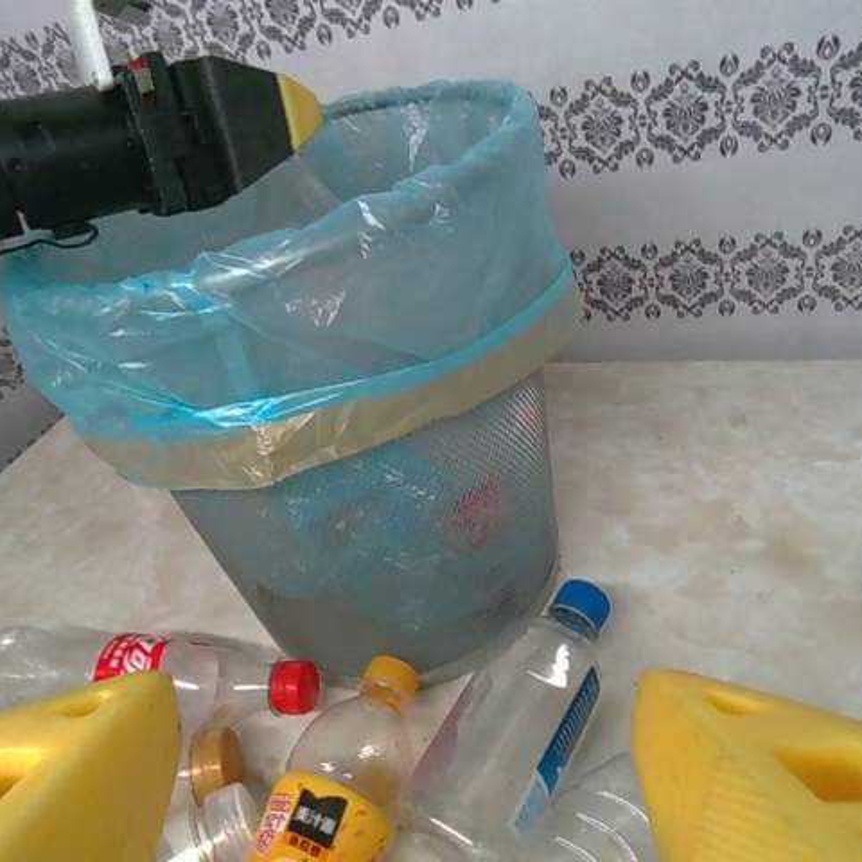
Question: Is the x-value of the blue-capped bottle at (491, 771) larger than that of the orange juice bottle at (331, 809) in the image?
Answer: Yes.

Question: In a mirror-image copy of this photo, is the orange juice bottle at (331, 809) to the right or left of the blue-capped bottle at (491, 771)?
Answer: Right.

